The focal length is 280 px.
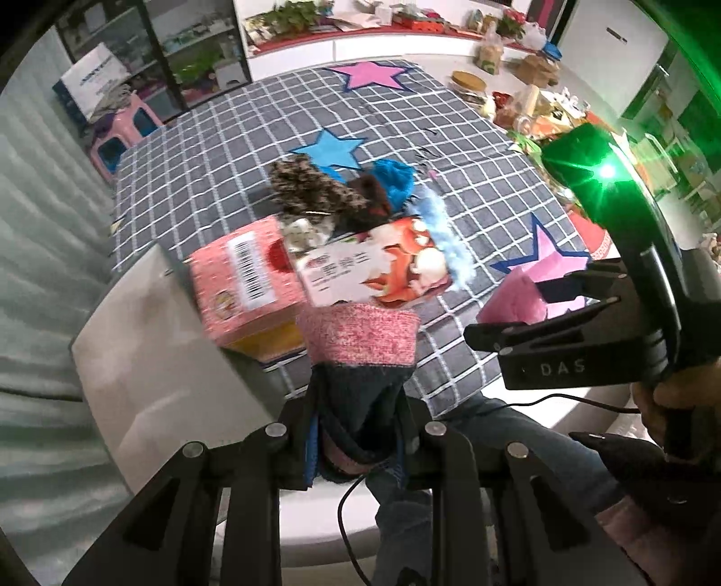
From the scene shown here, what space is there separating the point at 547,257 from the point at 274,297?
42.3 cm

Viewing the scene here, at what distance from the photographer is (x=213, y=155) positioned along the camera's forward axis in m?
0.415

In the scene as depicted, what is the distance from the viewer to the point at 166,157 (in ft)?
1.370

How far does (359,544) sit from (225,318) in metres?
0.953

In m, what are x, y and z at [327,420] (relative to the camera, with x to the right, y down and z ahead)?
(-0.009, 0.038, 0.087)

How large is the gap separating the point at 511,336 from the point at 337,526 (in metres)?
0.930

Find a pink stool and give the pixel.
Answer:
[121, 130]

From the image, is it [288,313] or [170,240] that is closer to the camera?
[288,313]

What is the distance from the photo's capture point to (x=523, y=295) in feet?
0.571

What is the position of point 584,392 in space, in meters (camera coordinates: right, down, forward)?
(1.011, 0.376, 0.851)

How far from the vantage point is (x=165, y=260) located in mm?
286

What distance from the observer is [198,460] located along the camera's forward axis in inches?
2.41

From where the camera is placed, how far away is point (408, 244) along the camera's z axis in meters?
0.292

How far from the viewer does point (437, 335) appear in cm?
32.0

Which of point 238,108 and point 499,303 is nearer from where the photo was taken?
point 499,303

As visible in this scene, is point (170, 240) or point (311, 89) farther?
point (311, 89)

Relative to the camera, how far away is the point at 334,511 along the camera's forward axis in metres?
0.722

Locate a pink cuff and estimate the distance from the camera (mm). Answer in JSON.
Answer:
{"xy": [360, 335], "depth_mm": 92}

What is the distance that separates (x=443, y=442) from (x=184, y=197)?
1.654 feet
